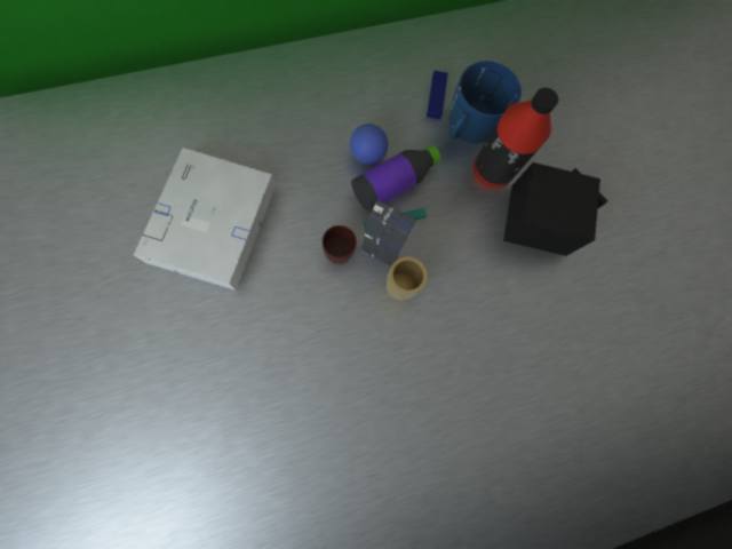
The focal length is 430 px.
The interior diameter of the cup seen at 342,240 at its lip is 47 mm.
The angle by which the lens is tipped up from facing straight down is 15°.
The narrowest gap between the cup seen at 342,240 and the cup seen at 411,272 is 59 mm.
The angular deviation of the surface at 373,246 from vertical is 0°.
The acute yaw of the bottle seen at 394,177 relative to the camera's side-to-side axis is 33°.
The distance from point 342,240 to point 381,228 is 130 mm.
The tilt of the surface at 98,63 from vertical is 0°.
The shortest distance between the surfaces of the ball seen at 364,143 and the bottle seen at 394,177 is 8 mm.
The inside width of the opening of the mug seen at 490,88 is 93 mm.
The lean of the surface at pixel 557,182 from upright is 90°.
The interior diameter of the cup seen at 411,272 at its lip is 43 mm.
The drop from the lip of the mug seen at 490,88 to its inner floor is 84 mm.
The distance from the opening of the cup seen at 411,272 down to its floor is 59 mm.
